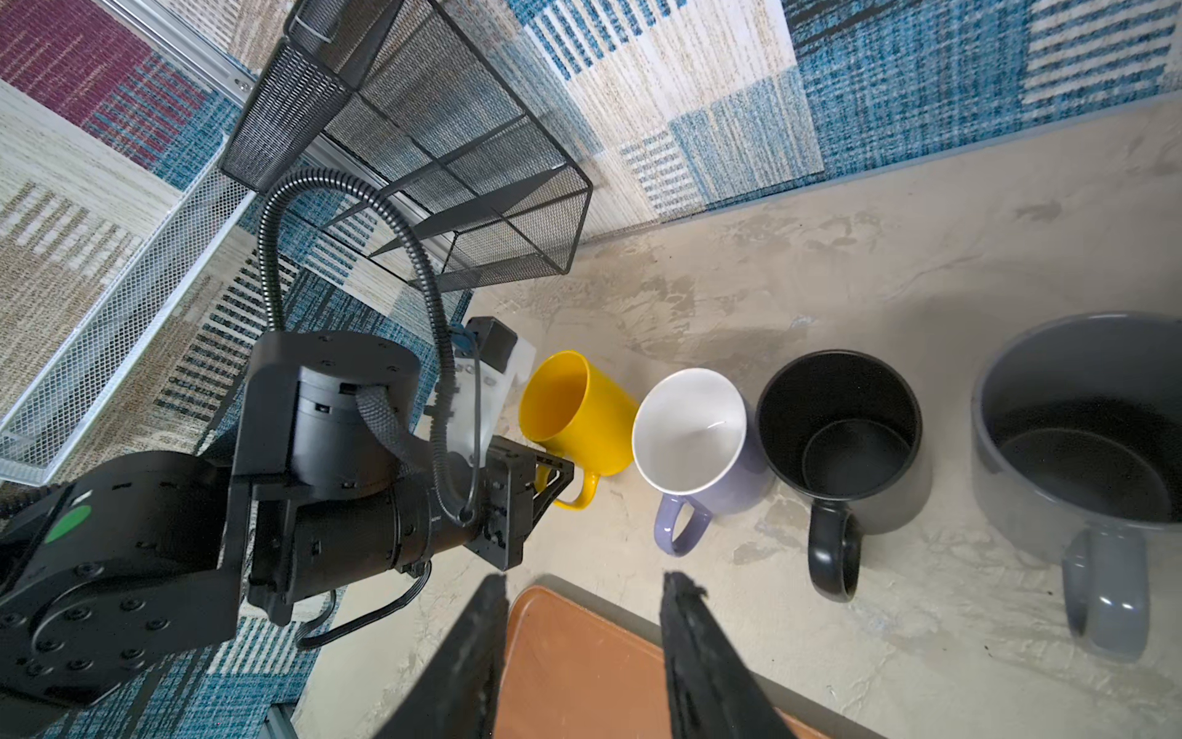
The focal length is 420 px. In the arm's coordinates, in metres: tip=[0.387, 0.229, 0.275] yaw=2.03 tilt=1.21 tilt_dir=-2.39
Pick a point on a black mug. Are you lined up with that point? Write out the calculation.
Black mug: at (838, 435)
Where the gripper would land if lowered straight down: (828, 662)
Error right in the picture: about 0.051 m
Error up in the picture: about 0.128 m
Picture right, in the arm's axes = (cos(yaw), sin(yaw)) = (cos(2.03), sin(2.03)) = (-0.443, 0.896)
Picture up, in the arm's axes = (-sin(yaw), cos(yaw)) = (-0.896, -0.443)
Move = error right * picture right + error up * picture up = 0.051 * (-0.443, 0.896) + 0.128 * (-0.896, -0.443) = (-0.137, -0.011) m
New position = tip + move = (0.387, 0.229) + (-0.137, -0.011) = (0.250, 0.218) m
Length of the move = sqrt((-0.137)^2 + (-0.011)^2) = 0.137 m
Lined up (within 0.02 m)? 0.137 >= 0.02, so no
